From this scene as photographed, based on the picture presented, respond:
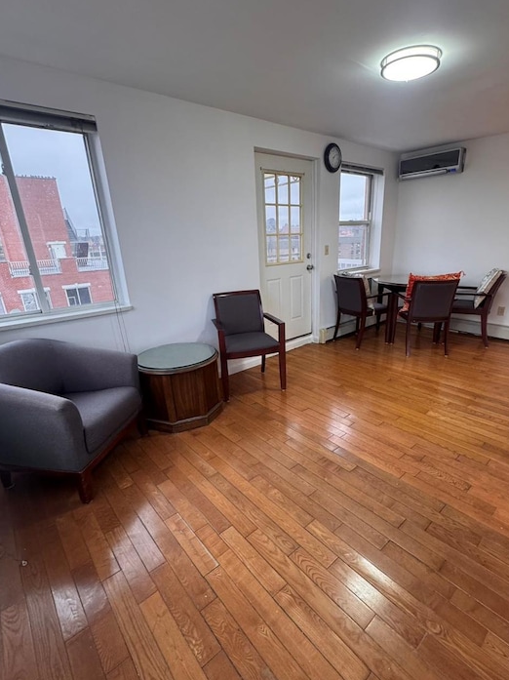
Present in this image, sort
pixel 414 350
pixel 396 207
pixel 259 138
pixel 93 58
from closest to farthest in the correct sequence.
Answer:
pixel 93 58 < pixel 259 138 < pixel 414 350 < pixel 396 207

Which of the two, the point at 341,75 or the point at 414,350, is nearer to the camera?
the point at 341,75

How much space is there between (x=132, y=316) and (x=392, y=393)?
2264 millimetres

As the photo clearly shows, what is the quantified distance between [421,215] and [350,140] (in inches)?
60.3

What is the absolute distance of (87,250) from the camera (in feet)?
8.02

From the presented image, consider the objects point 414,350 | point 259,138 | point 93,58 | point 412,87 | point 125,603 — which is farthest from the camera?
point 414,350

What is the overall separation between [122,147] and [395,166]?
379 cm

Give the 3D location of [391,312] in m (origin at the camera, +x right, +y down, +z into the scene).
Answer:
(1.69, -0.33, 3.90)

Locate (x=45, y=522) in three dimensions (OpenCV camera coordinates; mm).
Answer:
(-1040, 918, 1662)

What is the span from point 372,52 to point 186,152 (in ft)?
4.78

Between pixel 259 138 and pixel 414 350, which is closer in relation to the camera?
pixel 259 138

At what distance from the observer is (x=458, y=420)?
90.3 inches

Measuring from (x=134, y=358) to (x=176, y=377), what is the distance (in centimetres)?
30

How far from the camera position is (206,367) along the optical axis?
2398mm

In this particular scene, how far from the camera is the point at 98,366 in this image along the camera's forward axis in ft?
7.18

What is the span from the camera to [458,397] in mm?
2618

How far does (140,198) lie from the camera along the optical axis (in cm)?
253

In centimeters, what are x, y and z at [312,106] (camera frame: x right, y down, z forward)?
(50, -195, 277)

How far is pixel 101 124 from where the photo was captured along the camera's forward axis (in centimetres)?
230

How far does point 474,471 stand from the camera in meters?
1.79

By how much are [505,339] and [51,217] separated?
16.1ft

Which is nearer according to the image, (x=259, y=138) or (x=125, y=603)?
(x=125, y=603)

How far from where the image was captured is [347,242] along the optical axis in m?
4.49
